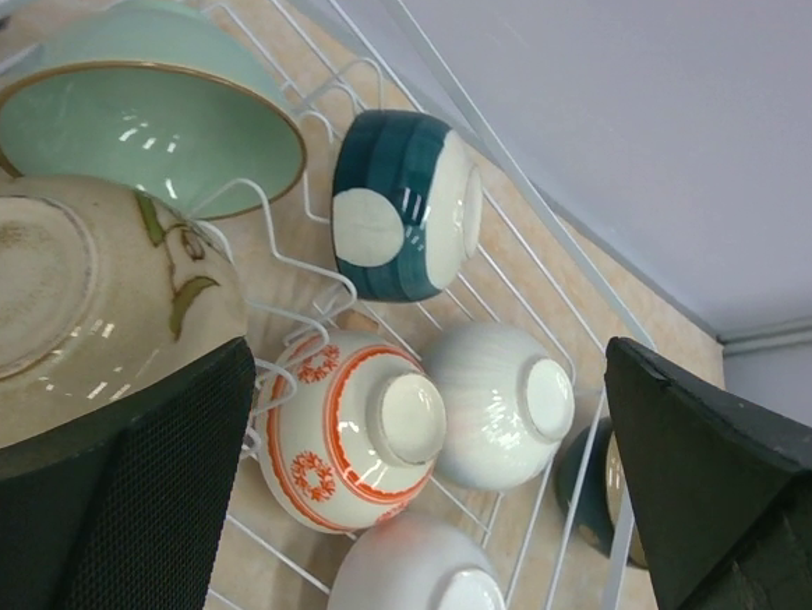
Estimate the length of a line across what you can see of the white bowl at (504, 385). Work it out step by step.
True size ≈ 10.5 cm
Edges: (491, 324), (511, 487)
Size in pixels = √((511 − 491)² + (487 − 324)²) = 164 px
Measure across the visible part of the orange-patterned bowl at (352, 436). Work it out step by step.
True size ≈ 10.2 cm
Edges: (314, 529), (382, 341)
Size in pixels = √((382 − 314)² + (529 − 341)²) = 200 px
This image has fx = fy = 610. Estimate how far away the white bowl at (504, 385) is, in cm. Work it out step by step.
Depth = focal length × true size / size in pixels = 610 × 10.5 / 164 = 39.1 cm
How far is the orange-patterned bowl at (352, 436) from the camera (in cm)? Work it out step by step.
Depth = focal length × true size / size in pixels = 610 × 10.2 / 200 = 31.1 cm
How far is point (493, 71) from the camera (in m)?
0.508
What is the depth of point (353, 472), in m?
0.294
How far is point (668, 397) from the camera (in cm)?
10.9
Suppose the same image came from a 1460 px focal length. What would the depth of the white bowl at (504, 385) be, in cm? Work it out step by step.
Depth = focal length × true size / size in pixels = 1460 × 10.5 / 164 = 93.5 cm
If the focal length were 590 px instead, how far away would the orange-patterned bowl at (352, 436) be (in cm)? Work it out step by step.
Depth = focal length × true size / size in pixels = 590 × 10.2 / 200 = 30.1 cm
